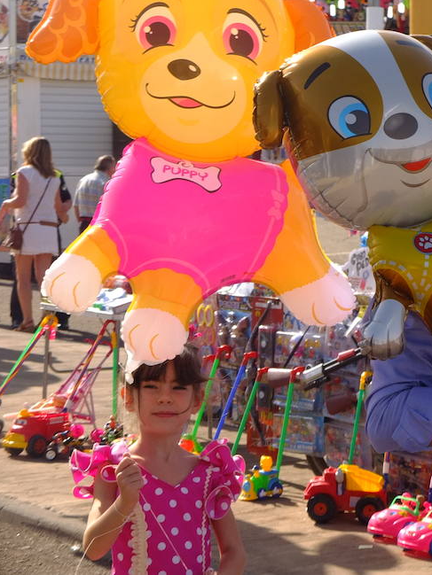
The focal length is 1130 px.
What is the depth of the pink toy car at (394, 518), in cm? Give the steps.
Edges: (375, 541), (421, 495)
True span ≈ 31.2 cm
Span in the image = √((421 − 375)² + (541 − 495)²) = 65 px
Distance = focal length × true span ÷ span in the image = 1130 × 31.2 ÷ 65 = 542.4 cm
